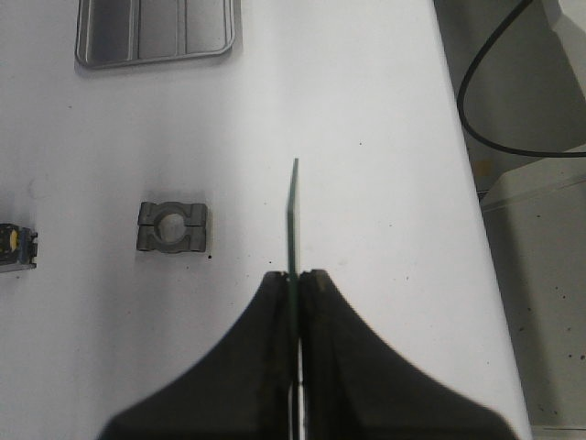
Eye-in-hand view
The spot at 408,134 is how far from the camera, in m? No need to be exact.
0.37

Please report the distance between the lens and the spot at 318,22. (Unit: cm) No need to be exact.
41

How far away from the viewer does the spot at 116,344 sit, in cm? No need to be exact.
34

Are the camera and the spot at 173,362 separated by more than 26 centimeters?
yep

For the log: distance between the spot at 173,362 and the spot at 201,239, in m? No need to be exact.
0.09

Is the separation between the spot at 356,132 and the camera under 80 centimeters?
yep

